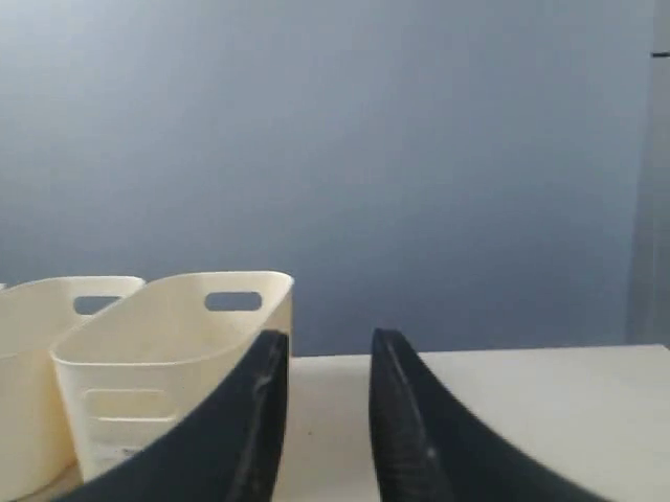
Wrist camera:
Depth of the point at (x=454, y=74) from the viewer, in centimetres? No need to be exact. Close to 87 cm.
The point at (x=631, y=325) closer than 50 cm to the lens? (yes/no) no
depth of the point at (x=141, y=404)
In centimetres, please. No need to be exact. Looks like 44 cm.
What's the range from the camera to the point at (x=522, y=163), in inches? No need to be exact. Around 35 in.
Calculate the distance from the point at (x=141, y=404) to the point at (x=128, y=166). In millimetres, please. Around 594 mm, point to point.
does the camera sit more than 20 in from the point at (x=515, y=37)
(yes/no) yes
